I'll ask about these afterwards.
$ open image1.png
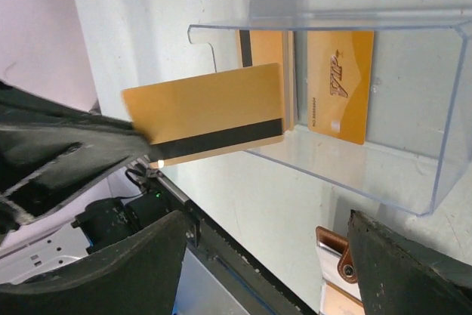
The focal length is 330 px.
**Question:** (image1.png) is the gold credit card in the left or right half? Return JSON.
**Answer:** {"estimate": "right"}

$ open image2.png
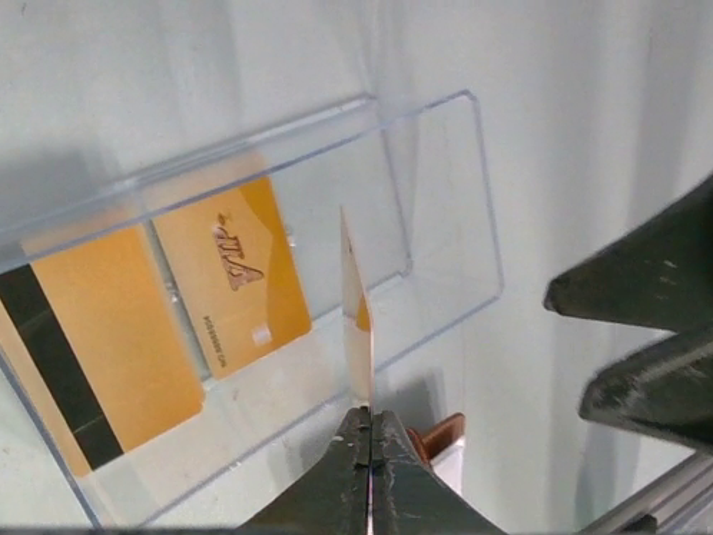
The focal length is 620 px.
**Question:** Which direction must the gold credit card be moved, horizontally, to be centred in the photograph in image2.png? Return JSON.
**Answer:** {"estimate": "right"}

